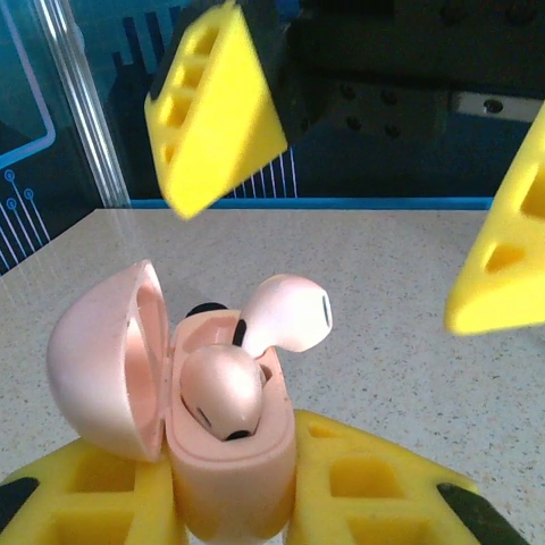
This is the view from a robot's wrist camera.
If an object sitting exactly at the photo's centre swapped places with the smooth pale pink charging case @ 115,360, which way would the smooth pale pink charging case @ 115,360 move, right or left?
Right
After a vertical flip of this frame, where would the smooth pale pink charging case @ 115,360 appear: right or left?
Left
